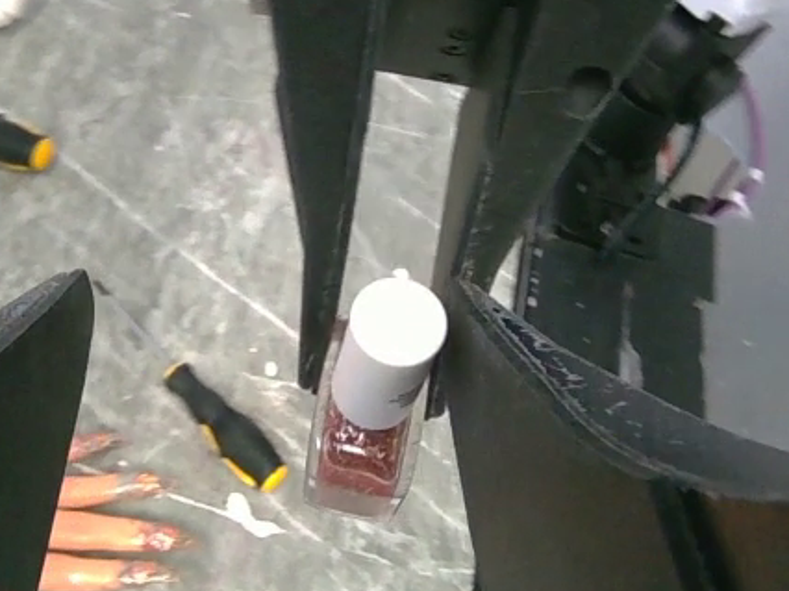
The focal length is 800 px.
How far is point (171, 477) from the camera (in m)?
0.423
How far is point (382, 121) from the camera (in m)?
0.581
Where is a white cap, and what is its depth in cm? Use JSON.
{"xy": [397, 325], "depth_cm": 12.8}
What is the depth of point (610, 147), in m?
0.558
